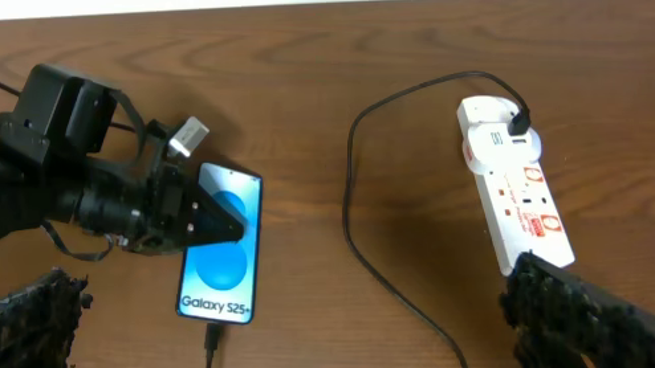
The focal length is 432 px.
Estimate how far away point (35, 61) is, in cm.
64.1
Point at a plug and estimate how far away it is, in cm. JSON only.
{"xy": [518, 120], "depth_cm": 42.2}
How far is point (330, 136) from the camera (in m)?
0.523
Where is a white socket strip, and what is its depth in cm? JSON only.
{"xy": [512, 193], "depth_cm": 43.7}
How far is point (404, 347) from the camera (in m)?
0.392
